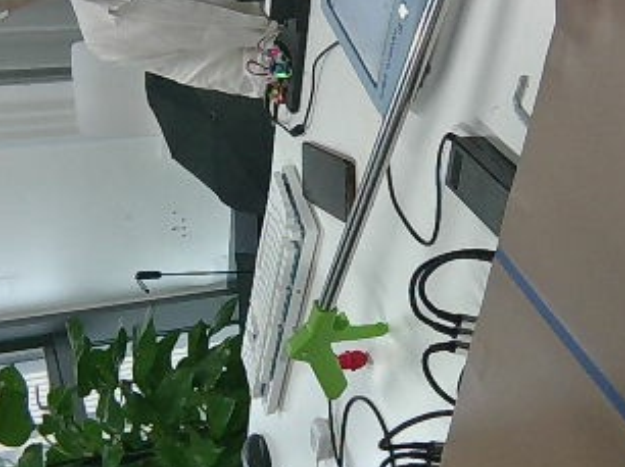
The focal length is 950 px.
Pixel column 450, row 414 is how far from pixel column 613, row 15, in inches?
15.7 in.
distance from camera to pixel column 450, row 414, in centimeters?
80.3 cm.
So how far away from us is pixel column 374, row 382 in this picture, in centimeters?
111.0 cm.
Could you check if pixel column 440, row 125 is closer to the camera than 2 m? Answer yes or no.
Yes.
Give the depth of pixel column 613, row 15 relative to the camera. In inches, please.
20.2 in.
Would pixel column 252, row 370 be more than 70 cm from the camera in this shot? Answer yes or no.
Yes.
